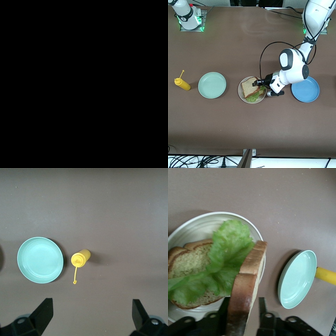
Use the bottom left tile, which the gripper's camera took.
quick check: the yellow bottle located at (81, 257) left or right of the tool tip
Pretty sure it's left.
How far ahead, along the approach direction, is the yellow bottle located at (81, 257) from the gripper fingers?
About 0.268 m along the axis.
